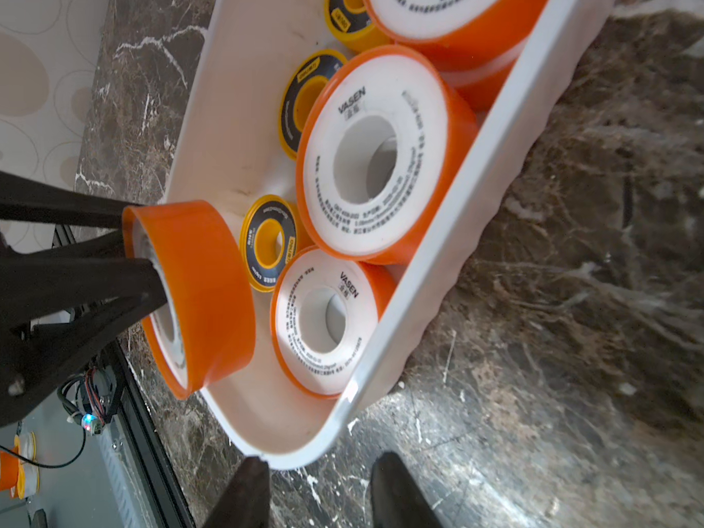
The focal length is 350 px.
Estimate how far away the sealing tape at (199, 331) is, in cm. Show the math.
Physical size: about 6.0 cm
Opposite edges: (173, 203), (213, 381)
Apparent size = sqrt((213 - 173)^2 + (381 - 203)^2) = 182 px
Distance from the camera = focal length * physical size / apparent size = 350 * 6.0 / 182 = 11.5 cm
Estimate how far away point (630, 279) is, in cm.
11.8
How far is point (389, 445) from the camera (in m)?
0.176
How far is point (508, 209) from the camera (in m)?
0.144
